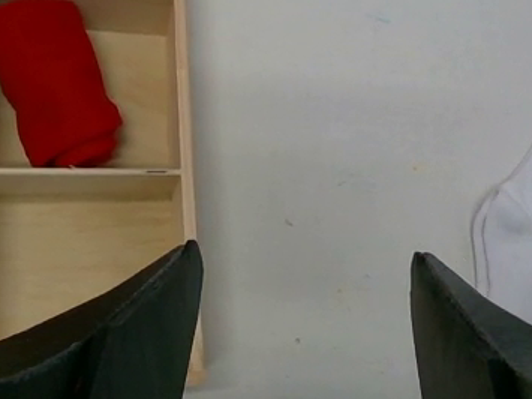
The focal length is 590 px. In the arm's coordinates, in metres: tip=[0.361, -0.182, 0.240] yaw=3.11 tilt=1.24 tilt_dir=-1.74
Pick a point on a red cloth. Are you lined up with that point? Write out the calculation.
Red cloth: at (33, 42)
Spot straight below the gripper: (179, 334)
Error right in the picture ≈ -0.098 m
Error up in the picture ≈ 0.142 m
Picture right, in the arm's axes = (cos(yaw), sin(yaw)) = (cos(3.11), sin(3.11)) = (-1.000, 0.032)
Picture up, in the arm's axes = (-sin(yaw), cos(yaw)) = (-0.032, -1.000)
Move = error right × picture right + error up × picture up = -0.098 × (-1.000, 0.032) + 0.142 × (-0.032, -1.000) = (0.093, -0.145) m
Target = tip + move = (0.361, -0.182) + (0.093, -0.145) = (0.454, -0.327) m
Distance to move = √(0.093² + (-0.145)²) = 0.172 m
Lined up (within 0.02 m)? 0.172 ≥ 0.02, so no
